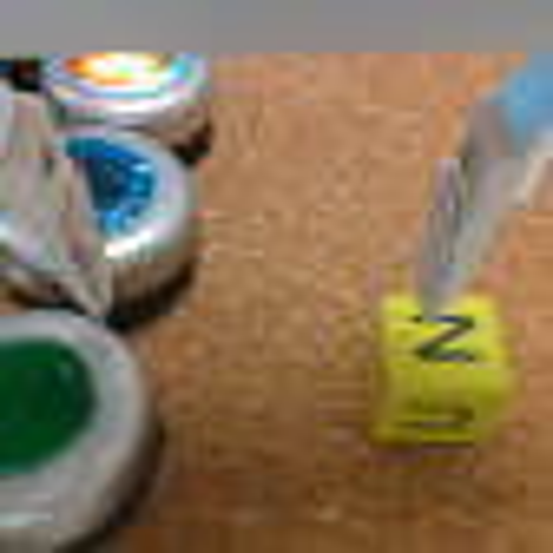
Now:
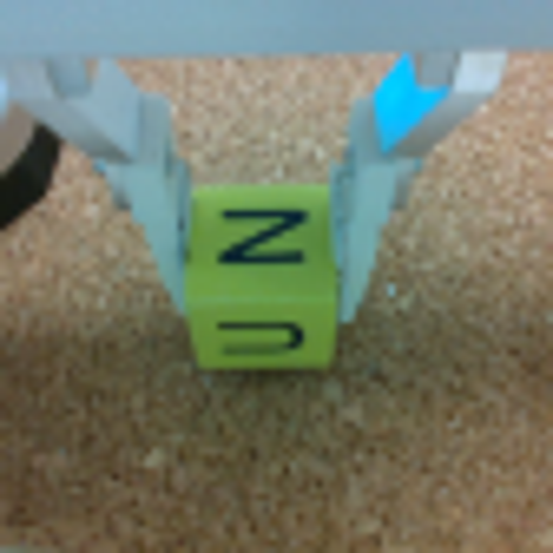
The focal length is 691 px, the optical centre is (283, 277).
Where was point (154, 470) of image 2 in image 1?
[330, 523]
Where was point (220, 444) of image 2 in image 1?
[380, 501]
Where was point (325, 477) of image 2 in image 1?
[472, 527]
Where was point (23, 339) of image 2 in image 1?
[197, 410]
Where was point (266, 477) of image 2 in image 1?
[423, 528]
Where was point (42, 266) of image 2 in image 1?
[201, 347]
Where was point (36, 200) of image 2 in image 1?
[185, 289]
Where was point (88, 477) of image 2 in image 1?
[276, 529]
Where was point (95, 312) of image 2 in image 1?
[254, 388]
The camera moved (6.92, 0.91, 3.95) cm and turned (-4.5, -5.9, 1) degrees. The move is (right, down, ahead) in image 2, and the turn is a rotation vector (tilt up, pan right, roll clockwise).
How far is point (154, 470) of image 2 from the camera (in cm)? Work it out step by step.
Same point in image 1: (330, 523)
Lens distortion: small
With the camera's turn undone = (330, 523) rotated by (4.5, 5.9, -1) degrees = (404, 465)
Parallax in x = 404 - 154 = 250 px
Pixels from centre = 404 - 283 = 121 px
Depth = (focal length · move right - pixels from centre · move ahead) / parallax = (691 · 6.92 - 121 · 3.95) / 250 = (4781.72 - 477.95) / 250 = 4303.77 / 250 = 17.2 cm
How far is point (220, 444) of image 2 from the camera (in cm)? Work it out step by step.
Same point in image 1: (380, 501)
Lens distortion: small
With the camera's turn undone = (380, 501) rotated by (4.5, 5.9, -1) degrees = (454, 444)
Parallax in x = 454 - 220 = 234 px
Pixels from centre = 454 - 283 = 171 px
Depth = (focal length · move right - pixels from centre · move ahead) / parallax = (691 · 6.92 - 171 · 3.95) / 234 = (4781.72 - 675.45) / 234 = 4106.27 / 234 = 17.5 cm
